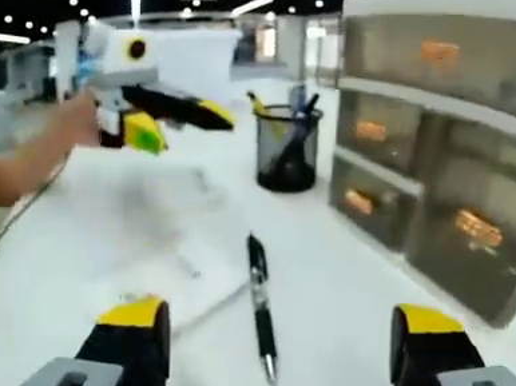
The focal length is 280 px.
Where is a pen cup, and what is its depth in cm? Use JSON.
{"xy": [288, 138], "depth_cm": 32.8}
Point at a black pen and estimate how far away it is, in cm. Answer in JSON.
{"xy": [258, 274], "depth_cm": 20.6}
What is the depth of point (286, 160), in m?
0.339
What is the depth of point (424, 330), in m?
0.078
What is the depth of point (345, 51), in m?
0.245
